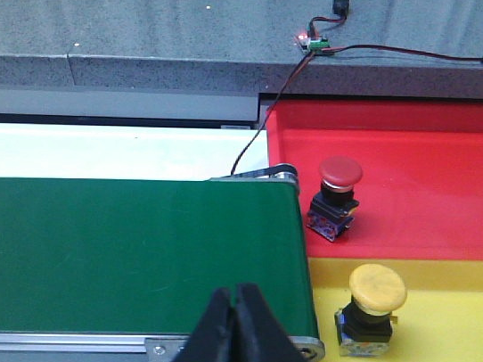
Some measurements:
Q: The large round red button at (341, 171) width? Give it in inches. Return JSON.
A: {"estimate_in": 1.4}
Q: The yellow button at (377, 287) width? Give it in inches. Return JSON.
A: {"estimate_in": 1.4}
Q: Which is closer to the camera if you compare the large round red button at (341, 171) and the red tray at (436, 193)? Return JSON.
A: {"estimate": "large round red button"}
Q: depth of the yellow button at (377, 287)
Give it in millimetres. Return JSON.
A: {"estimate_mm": 293}
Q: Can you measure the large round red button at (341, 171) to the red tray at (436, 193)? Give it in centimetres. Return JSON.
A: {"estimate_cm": 16.0}
